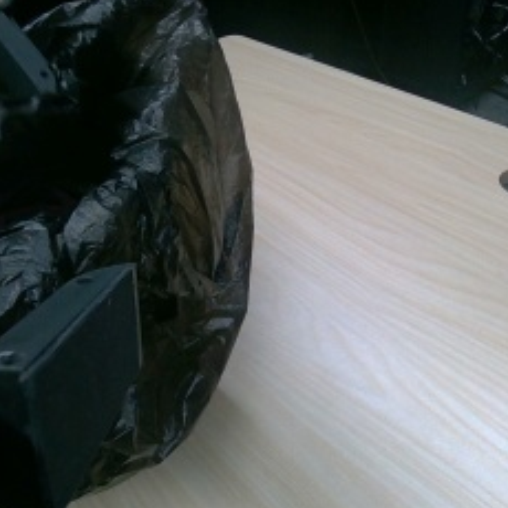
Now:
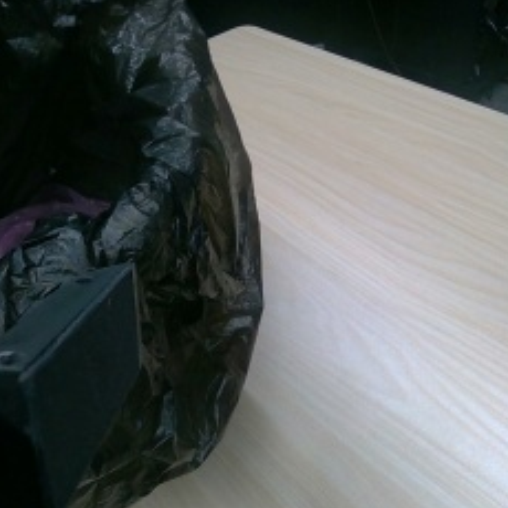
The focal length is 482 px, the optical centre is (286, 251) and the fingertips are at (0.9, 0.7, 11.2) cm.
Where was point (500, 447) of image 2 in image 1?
[476, 441]
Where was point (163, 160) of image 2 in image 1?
[130, 160]
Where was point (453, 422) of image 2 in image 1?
[431, 417]
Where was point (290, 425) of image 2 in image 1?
[270, 422]
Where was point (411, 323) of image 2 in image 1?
[391, 322]
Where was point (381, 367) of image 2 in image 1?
[361, 365]
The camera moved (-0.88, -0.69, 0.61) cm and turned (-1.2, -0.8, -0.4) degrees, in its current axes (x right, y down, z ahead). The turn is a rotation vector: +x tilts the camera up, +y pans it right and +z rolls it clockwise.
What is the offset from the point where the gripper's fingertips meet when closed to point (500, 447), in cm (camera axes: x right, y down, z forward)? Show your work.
Match in image 1: (476, 441)
Lens distortion: small
With the camera's turn undone = (476, 441) rotated by (1.2, 0.8, 0.4) degrees = (481, 432)
Parallax in x = 481 − 500 = -19 px
Pixels from centre = 481 − 286 = 195 px
Depth = (focal length × move right − pixels from centre × move ahead) / parallax = (482 × (-0.88) − 195 × 0.61) / (-19) = (-424.16 − 118.95) / (-19) = -543.11 / (-19) = 28.6 cm
Right of the camera = (x − centre x) × depth / focal length = (500 − 286) × 28.6 / 482 = 12.7 cm
Down from the camera = (y − centre y) × depth / focal length = (447 − 251) × 28.6 / 482 = 11.6 cm
Offset = (right, down, depth) − fingertips = (12.7, 11.6, 28.6) − (0.9, 0.7, 11.2) = (11.8, 10.9, 17.4) cm
Is that point where the fingertips would close? no
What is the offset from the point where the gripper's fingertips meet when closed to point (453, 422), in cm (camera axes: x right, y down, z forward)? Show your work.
Match in image 1: (431, 417)
Lens distortion: small
With the camera's turn undone = (431, 417) rotated by (1.2, 0.8, 0.4) degrees = (436, 407)
Parallax in x = 436 − 453 = -17 px
Pixels from centre = 436 − 286 = 150 px
Depth = (focal length × move right − pixels from centre × move ahead) / parallax = (482 × (-0.88) − 150 × 0.61) / (-17) = (-424.16 − 91.5) / (-17) = -515.66 / (-17) = 30.3 cm
Right of the camera = (x − centre x) × depth / focal length = (453 − 286) × 30.3 / 482 = 10.5 cm
Down from the camera = (y − centre y) × depth / focal length = (422 − 251) × 30.3 / 482 = 10.7 cm
Offset = (right, down, depth) − fingertips = (10.5, 10.7, 30.3) − (0.9, 0.7, 11.2) = (9.6, 10.0, 19.1) cm
Is that point where the fingertips would close? no
